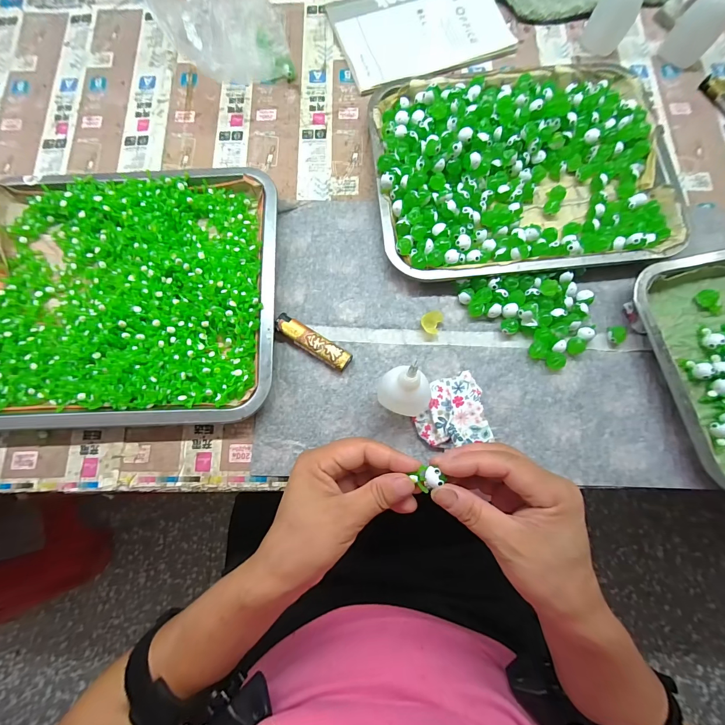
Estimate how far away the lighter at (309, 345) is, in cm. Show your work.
Endpoints: (276, 320), (347, 365)
Physical span ≈ 8.0 cm
Span in the image = sqrt((347 - 276)^2 + (365 - 320)^2) = 84 px
Focal length ≈ 340 px
Distance = focal length * physical span / span in the image = 340 * 8.0 / 84 = 32.4 cm
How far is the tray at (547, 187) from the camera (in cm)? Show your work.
Endpoints: (377, 197), (686, 197)
Physical span ≈ 32.2 cm
Span in the image = 686 - 377 = 309 px
Distance = focal length * physical span / span in the image = 340 * 32.2 / 309 = 35.4 cm
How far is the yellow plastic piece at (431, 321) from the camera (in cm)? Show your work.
Endpoints: (431, 311), (431, 336)
Physical span ≈ 2.4 cm
Span in the image = 336 - 311 = 25 px
Distance = focal length * physical span / span in the image = 340 * 2.4 / 25 = 32.6 cm
